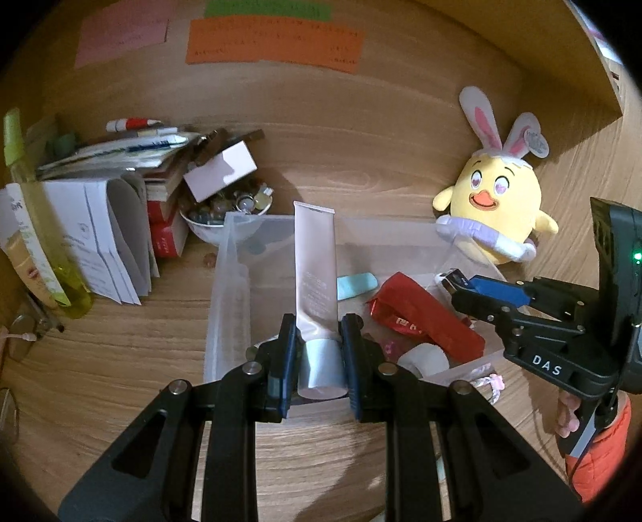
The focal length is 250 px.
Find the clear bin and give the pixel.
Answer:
[228, 282]

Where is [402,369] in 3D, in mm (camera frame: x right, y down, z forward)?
(28, 37, 74)

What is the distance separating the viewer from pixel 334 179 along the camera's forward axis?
337mm

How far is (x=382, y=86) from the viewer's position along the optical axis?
25.6 centimetres

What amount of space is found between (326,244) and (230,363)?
0.293 ft

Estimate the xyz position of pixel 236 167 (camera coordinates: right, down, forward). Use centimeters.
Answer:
(-8.5, -9.2, 22.4)

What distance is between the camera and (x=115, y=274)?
0.164m

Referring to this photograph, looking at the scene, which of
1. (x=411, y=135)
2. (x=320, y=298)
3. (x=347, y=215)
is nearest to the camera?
(x=320, y=298)

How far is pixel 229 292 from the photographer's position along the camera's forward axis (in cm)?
15.8

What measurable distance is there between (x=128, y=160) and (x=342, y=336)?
0.200m

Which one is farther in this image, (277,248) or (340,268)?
(340,268)

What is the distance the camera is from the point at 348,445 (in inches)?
5.55

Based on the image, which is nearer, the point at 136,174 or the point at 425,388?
the point at 425,388

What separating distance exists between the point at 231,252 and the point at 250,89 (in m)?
0.200

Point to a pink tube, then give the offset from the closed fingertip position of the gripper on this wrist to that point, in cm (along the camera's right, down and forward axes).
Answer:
(315,276), offset (-0.2, -2.6, -0.1)

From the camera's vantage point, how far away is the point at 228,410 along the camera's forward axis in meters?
0.055

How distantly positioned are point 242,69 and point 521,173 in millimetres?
386

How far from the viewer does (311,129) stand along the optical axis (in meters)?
0.282

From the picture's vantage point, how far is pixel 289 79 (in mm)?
233
